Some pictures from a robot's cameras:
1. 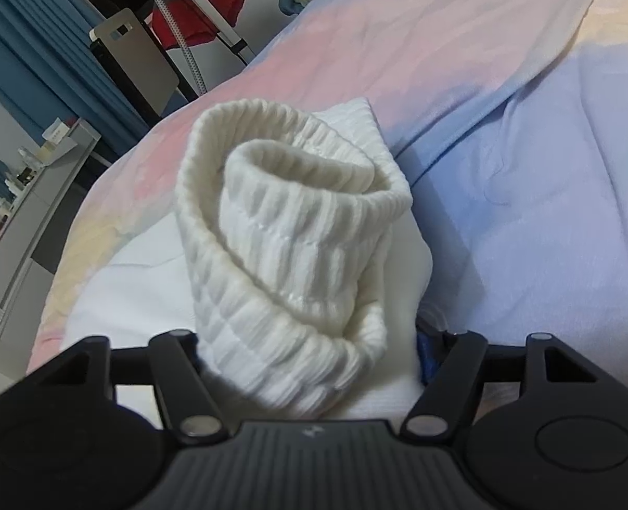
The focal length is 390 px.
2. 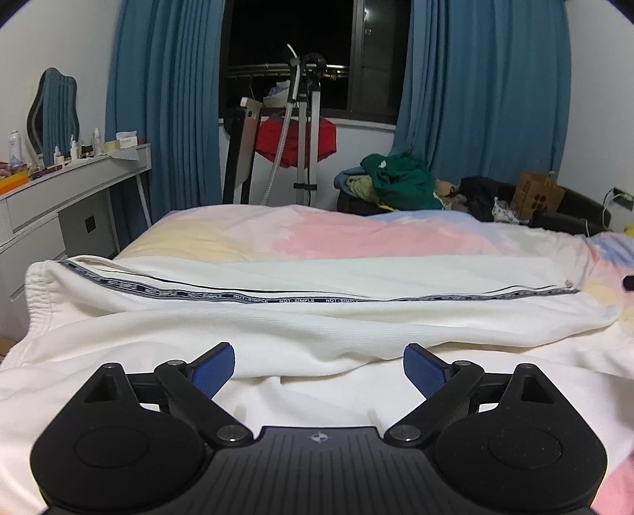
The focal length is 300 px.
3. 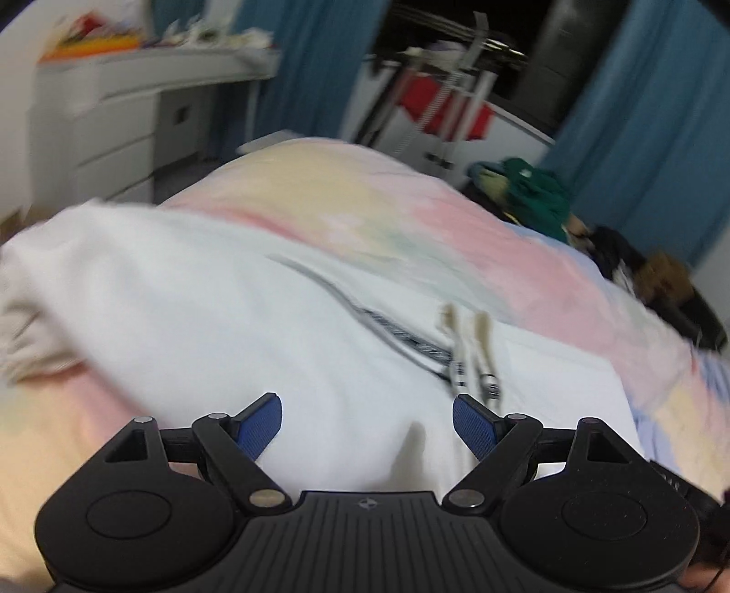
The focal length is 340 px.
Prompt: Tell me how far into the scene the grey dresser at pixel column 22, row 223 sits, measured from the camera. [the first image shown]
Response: about 1.204 m

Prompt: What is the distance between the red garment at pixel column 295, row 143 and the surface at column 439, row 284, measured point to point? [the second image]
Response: about 1.048 m

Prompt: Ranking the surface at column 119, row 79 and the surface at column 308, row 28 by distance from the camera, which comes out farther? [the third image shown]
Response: the surface at column 308, row 28

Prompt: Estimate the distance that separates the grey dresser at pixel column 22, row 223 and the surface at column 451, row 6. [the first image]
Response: about 1.570 m

